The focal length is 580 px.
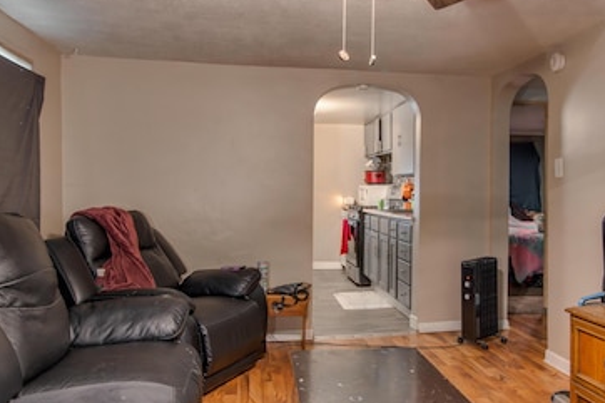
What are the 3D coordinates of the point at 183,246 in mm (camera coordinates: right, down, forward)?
(-919, 366, 4777)

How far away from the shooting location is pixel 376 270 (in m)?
6.67

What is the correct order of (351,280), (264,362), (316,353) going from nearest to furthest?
(316,353)
(264,362)
(351,280)

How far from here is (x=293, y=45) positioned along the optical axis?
4136 mm

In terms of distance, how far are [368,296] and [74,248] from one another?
12.9 feet

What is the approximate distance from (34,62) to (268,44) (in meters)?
1.50

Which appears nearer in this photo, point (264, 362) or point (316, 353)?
point (316, 353)

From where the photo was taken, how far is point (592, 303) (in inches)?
111

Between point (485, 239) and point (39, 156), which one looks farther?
point (485, 239)

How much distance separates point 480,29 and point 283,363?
2587 millimetres

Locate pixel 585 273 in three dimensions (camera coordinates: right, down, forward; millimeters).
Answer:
(1786, 450, 3417)

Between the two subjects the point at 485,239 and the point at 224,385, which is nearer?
the point at 224,385

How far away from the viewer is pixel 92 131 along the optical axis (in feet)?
15.4

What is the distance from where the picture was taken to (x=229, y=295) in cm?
391

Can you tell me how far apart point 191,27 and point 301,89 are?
123cm

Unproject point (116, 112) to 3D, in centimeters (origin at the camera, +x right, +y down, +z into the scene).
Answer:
(-137, -66, 472)

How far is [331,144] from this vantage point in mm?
9098

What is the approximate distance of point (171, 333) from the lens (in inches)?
111

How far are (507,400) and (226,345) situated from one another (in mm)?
1656

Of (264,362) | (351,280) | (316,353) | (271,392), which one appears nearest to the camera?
(316,353)

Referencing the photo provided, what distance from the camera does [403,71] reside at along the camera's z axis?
4793 mm

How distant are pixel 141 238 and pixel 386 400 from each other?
2672 mm

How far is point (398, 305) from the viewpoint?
5799 millimetres
